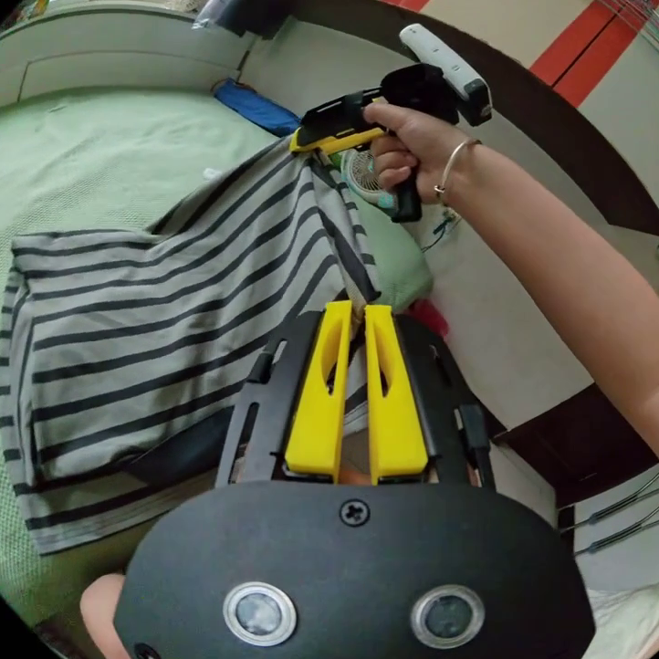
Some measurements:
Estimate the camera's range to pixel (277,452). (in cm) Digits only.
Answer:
6.6
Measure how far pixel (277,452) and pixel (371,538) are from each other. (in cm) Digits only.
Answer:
3.4
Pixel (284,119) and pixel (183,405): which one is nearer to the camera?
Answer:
pixel (183,405)
